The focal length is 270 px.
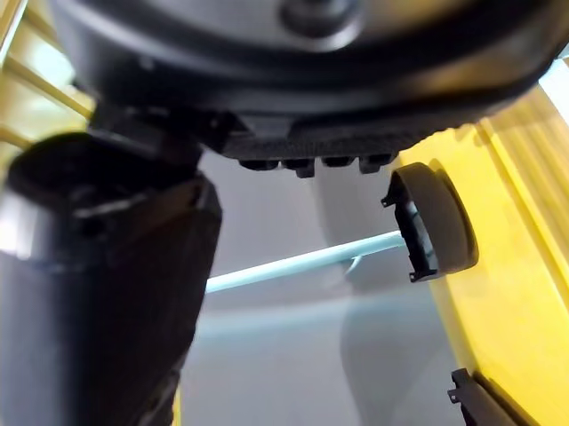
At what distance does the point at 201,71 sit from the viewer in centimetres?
4.5

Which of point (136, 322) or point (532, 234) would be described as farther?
point (532, 234)

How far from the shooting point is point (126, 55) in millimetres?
45

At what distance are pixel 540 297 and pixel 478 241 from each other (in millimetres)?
73

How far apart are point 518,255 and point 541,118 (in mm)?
98

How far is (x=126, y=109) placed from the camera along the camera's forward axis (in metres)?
0.051

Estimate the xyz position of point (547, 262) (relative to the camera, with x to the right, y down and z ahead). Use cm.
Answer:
(15.9, 2.6, 16.6)

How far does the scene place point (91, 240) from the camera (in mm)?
40

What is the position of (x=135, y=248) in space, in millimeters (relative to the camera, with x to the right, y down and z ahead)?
(-27, 5, 46)

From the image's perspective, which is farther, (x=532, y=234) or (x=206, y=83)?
(x=532, y=234)

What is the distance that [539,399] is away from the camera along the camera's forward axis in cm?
21.1

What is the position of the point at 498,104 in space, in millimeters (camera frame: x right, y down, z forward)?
(41, -23, 53)

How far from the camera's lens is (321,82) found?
4.8 cm

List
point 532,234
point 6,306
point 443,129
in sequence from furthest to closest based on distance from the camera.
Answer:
point 532,234, point 443,129, point 6,306

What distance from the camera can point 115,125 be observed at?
50 mm

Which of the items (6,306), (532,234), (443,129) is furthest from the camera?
(532,234)

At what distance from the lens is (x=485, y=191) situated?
0.213 metres

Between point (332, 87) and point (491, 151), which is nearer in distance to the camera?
point (332, 87)

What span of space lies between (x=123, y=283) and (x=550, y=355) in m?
0.264

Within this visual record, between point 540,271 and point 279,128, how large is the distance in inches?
8.21

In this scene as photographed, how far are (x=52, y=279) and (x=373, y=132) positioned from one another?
65mm

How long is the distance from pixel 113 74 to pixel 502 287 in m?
0.299

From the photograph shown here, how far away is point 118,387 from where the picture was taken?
50 millimetres
